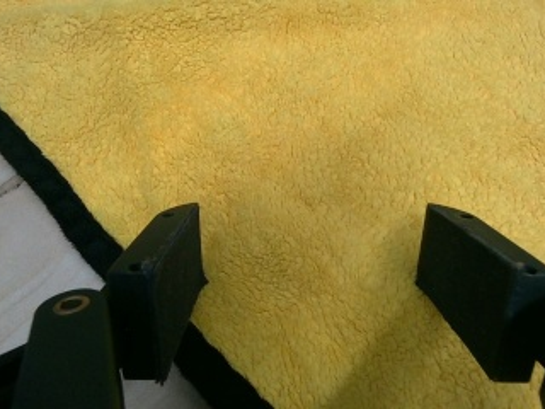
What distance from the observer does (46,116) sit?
118mm

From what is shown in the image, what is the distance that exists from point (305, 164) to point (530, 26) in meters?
0.110

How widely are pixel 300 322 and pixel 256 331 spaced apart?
11mm

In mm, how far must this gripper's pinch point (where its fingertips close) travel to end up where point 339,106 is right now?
41

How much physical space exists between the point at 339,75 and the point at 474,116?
0.045 meters

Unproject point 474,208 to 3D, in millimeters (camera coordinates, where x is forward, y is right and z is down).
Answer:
(99, 55, 1)

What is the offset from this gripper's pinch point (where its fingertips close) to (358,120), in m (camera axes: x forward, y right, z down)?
(0.002, 0.015, -0.034)

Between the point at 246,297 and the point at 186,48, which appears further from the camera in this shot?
the point at 186,48

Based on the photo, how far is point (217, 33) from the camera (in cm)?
13.4

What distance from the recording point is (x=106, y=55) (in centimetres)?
12.8

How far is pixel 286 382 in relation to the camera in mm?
83

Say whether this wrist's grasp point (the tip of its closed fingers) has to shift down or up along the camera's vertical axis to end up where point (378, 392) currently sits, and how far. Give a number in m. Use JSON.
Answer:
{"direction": "down", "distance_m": 0.035}

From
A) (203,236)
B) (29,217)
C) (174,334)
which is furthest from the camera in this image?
(29,217)

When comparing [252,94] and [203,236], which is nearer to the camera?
[203,236]

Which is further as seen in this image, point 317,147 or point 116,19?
point 116,19

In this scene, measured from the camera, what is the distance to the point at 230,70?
0.127 meters

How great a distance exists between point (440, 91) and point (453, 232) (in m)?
0.064

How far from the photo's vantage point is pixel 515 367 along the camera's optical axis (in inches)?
2.62

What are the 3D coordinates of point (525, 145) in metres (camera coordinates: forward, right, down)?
(0.109, 0.076, -0.018)

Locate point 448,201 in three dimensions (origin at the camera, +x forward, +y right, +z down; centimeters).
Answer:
(10.0, 4.8, -0.1)

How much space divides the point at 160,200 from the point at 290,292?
0.140 ft

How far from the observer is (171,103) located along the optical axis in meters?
0.119

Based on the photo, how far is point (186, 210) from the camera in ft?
0.282

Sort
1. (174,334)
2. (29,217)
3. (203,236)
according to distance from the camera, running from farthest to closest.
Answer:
(29,217) > (203,236) > (174,334)

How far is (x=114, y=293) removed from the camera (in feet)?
0.213

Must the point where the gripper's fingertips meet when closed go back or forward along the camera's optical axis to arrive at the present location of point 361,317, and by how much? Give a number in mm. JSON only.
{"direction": "back", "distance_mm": 25}

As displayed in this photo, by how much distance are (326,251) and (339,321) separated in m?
0.018
